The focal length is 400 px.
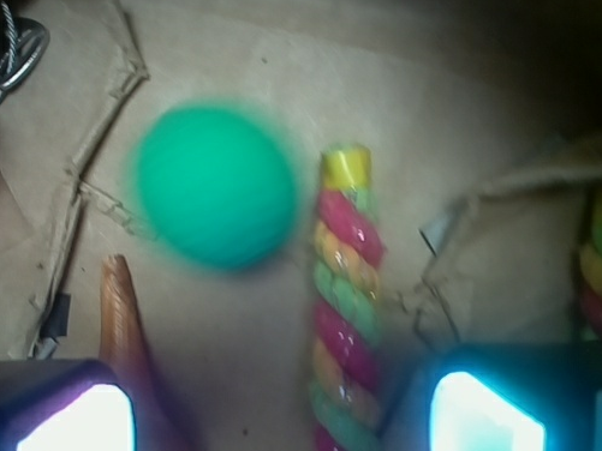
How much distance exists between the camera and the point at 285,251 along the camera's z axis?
0.11 metres

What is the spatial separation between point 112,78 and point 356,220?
0.268ft

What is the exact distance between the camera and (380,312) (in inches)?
4.45

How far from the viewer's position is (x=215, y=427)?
11.3 centimetres

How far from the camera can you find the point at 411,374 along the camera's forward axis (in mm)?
113

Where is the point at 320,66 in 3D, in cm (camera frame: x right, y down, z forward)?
(0.6, -4.5, 11.4)

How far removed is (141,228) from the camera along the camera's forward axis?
11.3 cm

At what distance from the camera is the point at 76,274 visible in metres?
0.11

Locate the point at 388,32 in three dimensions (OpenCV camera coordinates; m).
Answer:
(0.025, -0.054, 0.113)

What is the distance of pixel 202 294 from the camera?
113mm

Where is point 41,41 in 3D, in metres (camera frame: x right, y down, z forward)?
(-0.078, -0.056, 0.111)

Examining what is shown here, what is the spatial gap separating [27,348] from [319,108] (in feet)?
0.38

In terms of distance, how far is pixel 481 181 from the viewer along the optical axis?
0.12 m

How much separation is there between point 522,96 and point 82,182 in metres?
0.13

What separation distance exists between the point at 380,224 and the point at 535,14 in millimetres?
71

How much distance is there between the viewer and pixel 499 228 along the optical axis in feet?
0.37

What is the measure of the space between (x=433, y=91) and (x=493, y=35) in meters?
0.02

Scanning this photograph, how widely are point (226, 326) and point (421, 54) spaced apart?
9.5 centimetres
